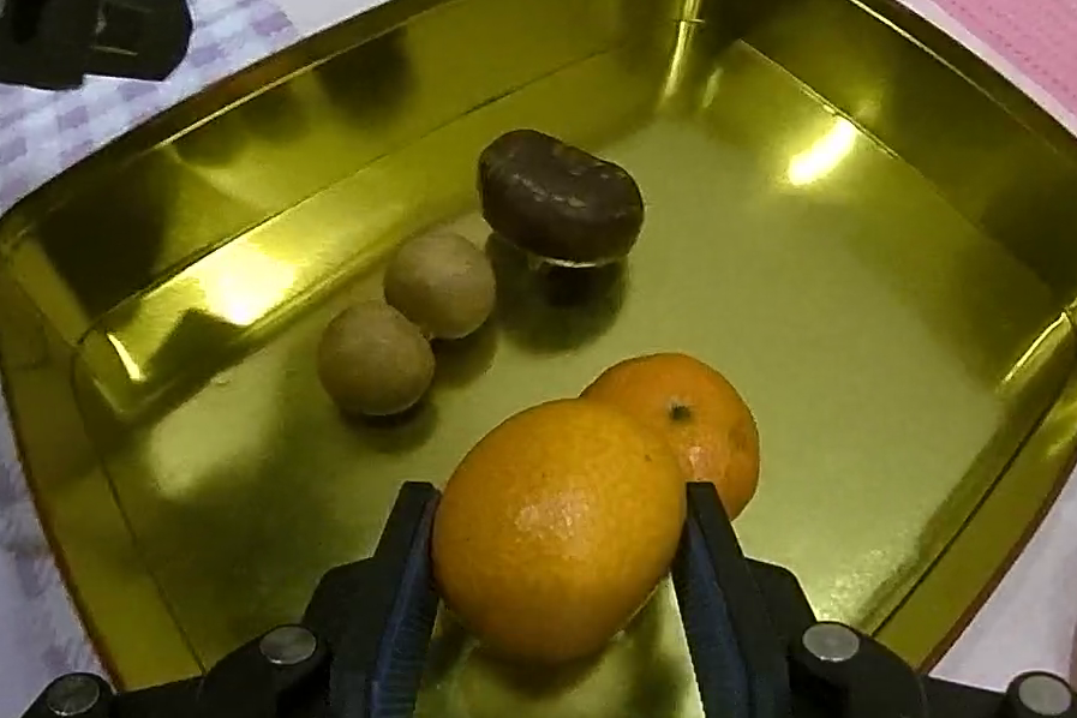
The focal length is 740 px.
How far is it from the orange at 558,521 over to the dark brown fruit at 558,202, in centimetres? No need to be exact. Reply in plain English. Between the orange at 558,521 and the dark brown fruit at 558,202, the distance is 8 centimetres.
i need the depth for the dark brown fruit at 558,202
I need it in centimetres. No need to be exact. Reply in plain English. The dark brown fruit at 558,202 is at a depth of 16 centimetres.
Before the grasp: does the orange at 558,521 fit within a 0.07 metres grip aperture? Yes
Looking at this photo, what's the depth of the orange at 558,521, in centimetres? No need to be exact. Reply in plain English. The camera sees the orange at 558,521 at a depth of 10 centimetres.
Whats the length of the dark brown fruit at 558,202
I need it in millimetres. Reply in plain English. Measured end to end, the dark brown fruit at 558,202 is approximately 39 millimetres.
